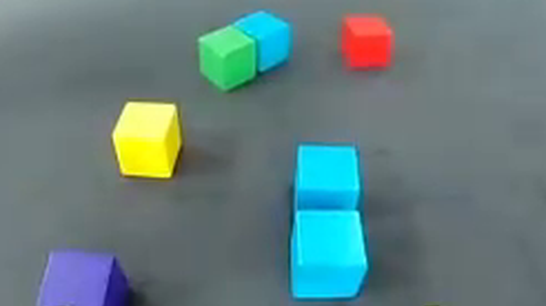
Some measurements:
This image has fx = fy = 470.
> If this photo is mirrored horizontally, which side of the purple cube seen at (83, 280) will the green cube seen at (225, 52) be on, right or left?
left
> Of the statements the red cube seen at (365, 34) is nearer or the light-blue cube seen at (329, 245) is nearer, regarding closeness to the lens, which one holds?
the light-blue cube is nearer
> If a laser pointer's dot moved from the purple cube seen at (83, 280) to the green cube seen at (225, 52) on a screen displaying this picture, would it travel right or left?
right
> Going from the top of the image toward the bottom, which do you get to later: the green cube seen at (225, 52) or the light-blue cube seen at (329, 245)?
the light-blue cube
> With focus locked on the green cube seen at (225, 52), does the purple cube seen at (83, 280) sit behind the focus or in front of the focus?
in front of the focus
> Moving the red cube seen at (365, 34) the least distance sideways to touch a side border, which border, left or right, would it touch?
right
